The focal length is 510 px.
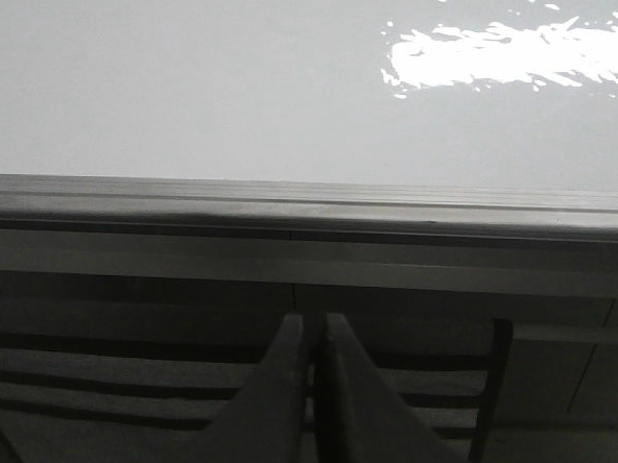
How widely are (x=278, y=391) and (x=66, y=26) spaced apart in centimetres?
27.3

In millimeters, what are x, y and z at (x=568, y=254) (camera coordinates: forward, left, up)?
(241, -121, -11)

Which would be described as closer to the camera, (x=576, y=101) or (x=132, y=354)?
(x=576, y=101)

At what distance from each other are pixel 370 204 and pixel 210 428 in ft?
0.60

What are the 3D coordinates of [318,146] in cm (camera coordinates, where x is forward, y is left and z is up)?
(25.6, -0.5, 4.3)

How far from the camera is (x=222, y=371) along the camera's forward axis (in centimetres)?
39.2

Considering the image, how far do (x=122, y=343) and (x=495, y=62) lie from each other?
309mm

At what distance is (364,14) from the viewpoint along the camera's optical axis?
0.26 m

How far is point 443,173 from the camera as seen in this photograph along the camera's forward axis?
247mm

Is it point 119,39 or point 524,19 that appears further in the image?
point 119,39

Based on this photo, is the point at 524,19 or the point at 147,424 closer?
the point at 524,19

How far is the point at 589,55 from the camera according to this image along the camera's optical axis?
24.6cm

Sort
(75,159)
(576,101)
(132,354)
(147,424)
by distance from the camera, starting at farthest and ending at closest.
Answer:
1. (147,424)
2. (132,354)
3. (75,159)
4. (576,101)

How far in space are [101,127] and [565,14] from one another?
241 mm

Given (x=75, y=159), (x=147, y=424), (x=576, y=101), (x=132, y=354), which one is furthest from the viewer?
(x=147, y=424)

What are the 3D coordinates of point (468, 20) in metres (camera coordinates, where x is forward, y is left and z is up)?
(0.255, -0.080, 0.106)

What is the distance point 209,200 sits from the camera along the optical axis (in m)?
0.26

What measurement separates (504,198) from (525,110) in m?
0.04

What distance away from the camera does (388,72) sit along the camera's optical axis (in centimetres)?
25.7

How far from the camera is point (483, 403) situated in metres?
0.39

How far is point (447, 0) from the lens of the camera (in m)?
0.26

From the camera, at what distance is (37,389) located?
0.43 meters

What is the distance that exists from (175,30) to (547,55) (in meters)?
0.19
